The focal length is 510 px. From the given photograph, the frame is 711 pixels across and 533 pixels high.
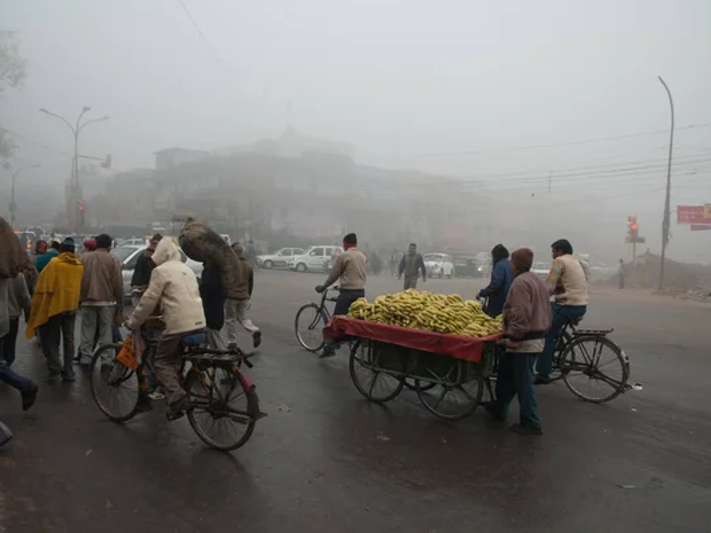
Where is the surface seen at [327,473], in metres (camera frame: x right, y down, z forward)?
(-0.21, 1.57, 3.89)

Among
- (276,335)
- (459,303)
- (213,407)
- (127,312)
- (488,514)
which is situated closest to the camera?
(488,514)

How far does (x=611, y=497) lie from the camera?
12.2ft

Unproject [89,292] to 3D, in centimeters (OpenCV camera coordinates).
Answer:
(-332, 33, 631)

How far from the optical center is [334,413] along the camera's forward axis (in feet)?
17.3

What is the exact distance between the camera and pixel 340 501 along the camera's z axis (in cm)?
348

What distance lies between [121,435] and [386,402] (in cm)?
269

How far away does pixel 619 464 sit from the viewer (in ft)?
14.2

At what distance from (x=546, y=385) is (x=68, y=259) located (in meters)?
6.16

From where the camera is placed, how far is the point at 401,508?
3422mm

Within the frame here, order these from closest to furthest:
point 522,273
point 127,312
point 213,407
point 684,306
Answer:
1. point 213,407
2. point 522,273
3. point 127,312
4. point 684,306

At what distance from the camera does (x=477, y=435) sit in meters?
4.81

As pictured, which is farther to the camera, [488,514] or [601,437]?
[601,437]

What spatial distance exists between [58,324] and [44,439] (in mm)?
2112

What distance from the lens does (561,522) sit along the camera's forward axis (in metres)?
3.34

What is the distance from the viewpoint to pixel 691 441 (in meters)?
4.94

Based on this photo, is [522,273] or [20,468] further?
[522,273]

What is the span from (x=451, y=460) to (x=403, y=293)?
221 cm

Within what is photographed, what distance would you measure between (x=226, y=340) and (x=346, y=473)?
4737 mm

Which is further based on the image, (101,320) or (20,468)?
(101,320)

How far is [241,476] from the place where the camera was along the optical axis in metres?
3.77

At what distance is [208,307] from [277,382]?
1.28 metres

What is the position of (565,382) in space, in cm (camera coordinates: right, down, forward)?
(253, 140, 626)
